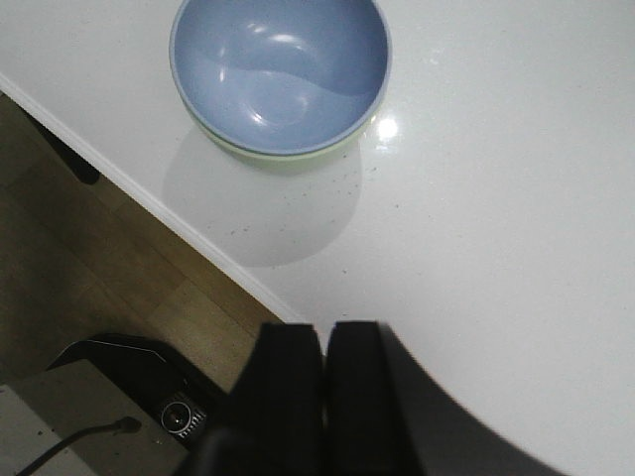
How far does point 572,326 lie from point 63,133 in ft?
1.237

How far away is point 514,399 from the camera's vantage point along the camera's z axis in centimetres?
30.0

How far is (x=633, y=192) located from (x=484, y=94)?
0.127 meters

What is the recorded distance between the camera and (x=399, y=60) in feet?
1.280

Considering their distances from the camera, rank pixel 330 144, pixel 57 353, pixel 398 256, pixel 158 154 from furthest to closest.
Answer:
pixel 57 353 → pixel 158 154 → pixel 398 256 → pixel 330 144

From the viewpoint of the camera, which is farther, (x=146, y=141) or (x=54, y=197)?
(x=54, y=197)

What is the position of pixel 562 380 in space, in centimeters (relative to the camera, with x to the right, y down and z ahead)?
(15.3, 9.5, 30.4)

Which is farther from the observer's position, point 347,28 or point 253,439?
point 347,28

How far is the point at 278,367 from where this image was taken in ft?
0.301

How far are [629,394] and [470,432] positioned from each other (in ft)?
0.958

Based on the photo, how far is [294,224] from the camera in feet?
1.109

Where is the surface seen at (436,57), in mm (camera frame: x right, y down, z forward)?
(97, -135, 392)

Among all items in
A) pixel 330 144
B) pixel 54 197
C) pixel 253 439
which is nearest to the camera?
pixel 253 439

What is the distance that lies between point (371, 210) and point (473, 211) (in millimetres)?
72

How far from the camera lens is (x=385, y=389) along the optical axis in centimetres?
9.0

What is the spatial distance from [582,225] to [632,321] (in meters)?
0.069

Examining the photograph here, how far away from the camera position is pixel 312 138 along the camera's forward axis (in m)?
0.339

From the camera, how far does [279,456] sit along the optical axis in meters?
0.072

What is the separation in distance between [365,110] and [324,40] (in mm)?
80

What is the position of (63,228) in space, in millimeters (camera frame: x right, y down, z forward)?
(-609, 5, 1194)

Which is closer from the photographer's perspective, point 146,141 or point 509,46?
point 146,141

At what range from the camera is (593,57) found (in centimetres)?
39.5

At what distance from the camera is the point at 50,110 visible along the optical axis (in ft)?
1.205
